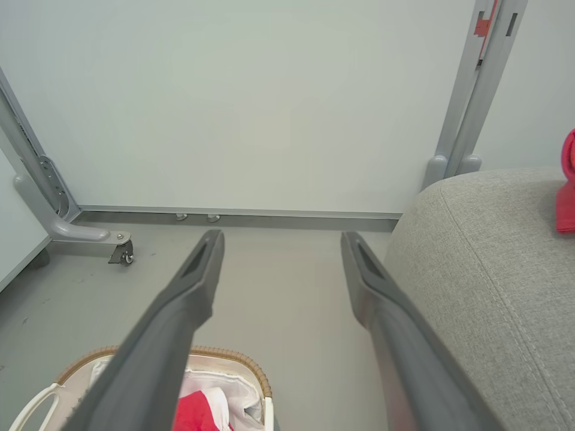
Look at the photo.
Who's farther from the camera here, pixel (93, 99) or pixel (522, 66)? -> Pixel (93, 99)
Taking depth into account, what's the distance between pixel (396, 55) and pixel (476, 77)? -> 15.0 cm
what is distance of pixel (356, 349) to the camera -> 51.7 cm
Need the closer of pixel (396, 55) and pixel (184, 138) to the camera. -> Pixel (396, 55)
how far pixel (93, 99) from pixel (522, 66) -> 80.1 cm
